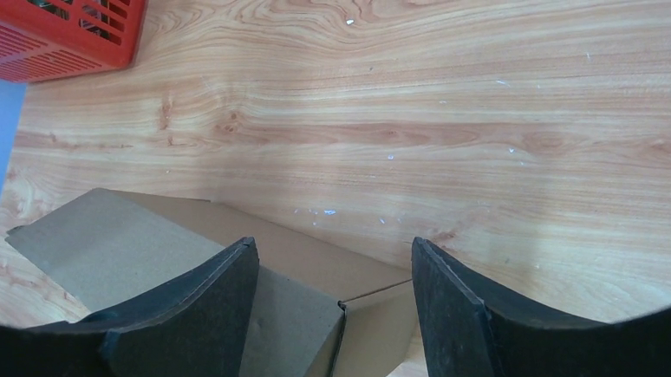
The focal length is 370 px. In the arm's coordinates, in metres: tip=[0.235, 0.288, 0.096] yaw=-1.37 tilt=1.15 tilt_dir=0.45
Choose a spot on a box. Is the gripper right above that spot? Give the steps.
Box: at (120, 240)
Spot straight below the gripper: (390, 260)
Gap right in the image ≈ -0.115 m
Gap up in the image ≈ 0.010 m
Image right, in the arm's axes = (cos(yaw), sin(yaw)) = (cos(-1.37), sin(-1.37)) = (0.199, -0.980)
Image up, in the arm's axes = (-sin(yaw), cos(yaw)) = (0.980, 0.199)
Move = gap right · image right + gap up · image up = -0.115 · (0.199, -0.980) + 0.010 · (0.980, 0.199) = (-0.013, 0.115) m
Goal = tip + move = (0.235, 0.288) + (-0.013, 0.115) = (0.222, 0.403) m
Distance to move = √((-0.013)² + 0.115²) = 0.116 m
Lined up (within 0.02 m)? 0.116 ≥ 0.02, so no
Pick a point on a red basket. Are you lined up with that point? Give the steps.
Red basket: at (48, 39)
Spot straight below the gripper: (390, 260)
Gap right in the image ≈ -0.278 m
Gap up in the image ≈ 0.197 m
Image right, in the arm's axes = (cos(yaw), sin(yaw)) = (cos(-1.37), sin(-1.37)) = (0.199, -0.980)
Image up, in the arm's axes = (-sin(yaw), cos(yaw)) = (0.980, 0.199)
Move = gap right · image right + gap up · image up = -0.278 · (0.199, -0.980) + 0.197 · (0.980, 0.199) = (0.138, 0.312) m
Goal = tip + move = (0.235, 0.288) + (0.138, 0.312) = (0.373, 0.600) m
Distance to move = √(0.138² + 0.312²) = 0.341 m
Lined up (within 0.02 m)? 0.341 ≥ 0.02, so no
